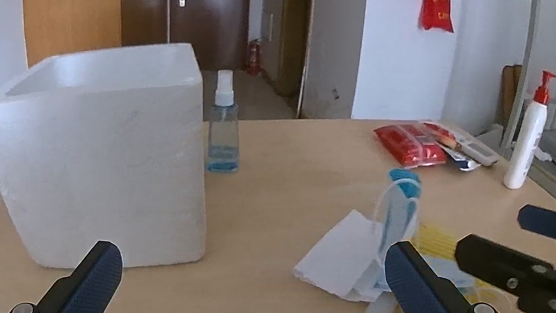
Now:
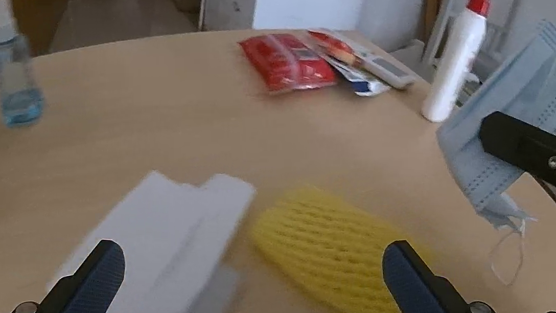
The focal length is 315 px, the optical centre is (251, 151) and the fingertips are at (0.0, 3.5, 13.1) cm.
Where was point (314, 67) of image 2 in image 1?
[431, 150]
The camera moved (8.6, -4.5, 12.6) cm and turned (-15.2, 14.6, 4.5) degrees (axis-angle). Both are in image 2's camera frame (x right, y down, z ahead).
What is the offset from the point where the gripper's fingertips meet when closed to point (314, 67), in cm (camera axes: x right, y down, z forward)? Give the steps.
Match in image 1: (431, 150)
Lens distortion: too large to triangulate
Depth by eye ≈ 33.0 cm
Right of the camera ≈ 6.8 cm
Down from the camera ≈ -9.2 cm
From the fingertips = (right, down, depth) - fingertips = (6.8, -9.2, 33.0) - (0.0, 3.5, 13.1) = (6.8, -12.7, 19.9) cm
Would closing now pinch that exact spot? no
